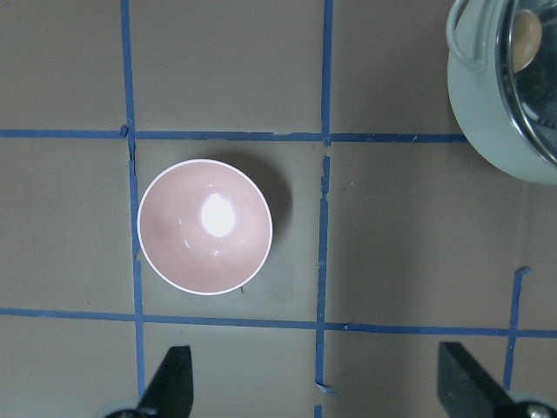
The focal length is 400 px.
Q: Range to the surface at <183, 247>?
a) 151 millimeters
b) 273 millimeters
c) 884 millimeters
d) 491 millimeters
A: d
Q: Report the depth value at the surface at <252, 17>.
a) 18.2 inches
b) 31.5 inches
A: a
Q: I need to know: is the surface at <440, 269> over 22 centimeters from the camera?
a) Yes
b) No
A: a
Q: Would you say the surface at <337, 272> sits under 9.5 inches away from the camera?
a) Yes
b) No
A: b
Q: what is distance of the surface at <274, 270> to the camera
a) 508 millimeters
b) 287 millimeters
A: a
